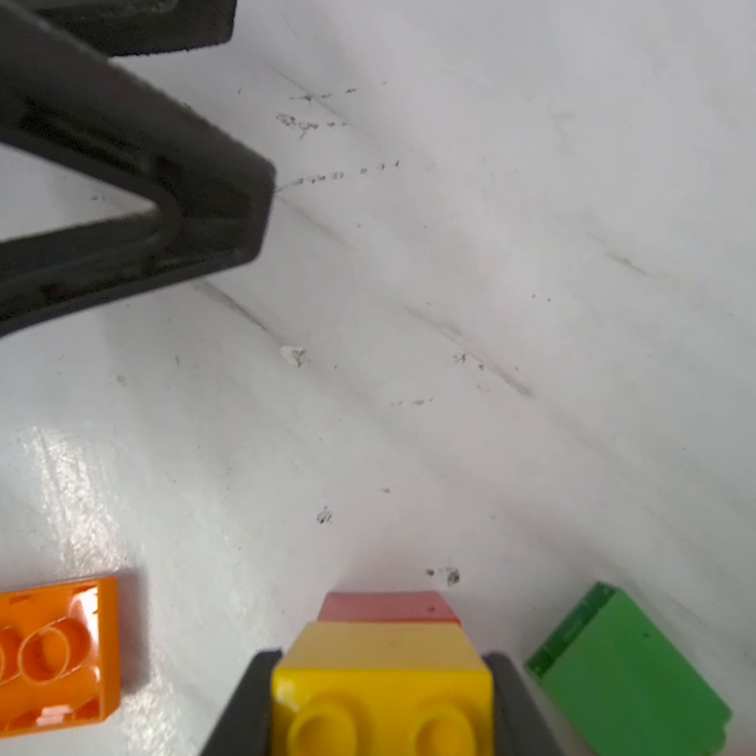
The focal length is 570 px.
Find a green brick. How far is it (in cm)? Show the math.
Pixel: (620, 682)
Edges: (585, 740), (680, 655)
Apparent size = √((680 - 585)² + (740 - 655)²) = 127 px
Real size ≈ 3.1 cm
Depth = focal length × real size / apparent size = 570 × 3.1 / 127 = 13.9 cm
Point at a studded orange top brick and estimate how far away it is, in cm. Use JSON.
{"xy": [4, 664], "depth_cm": 14.1}
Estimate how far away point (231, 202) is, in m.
0.074
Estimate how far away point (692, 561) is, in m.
0.162
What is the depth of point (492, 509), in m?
0.164
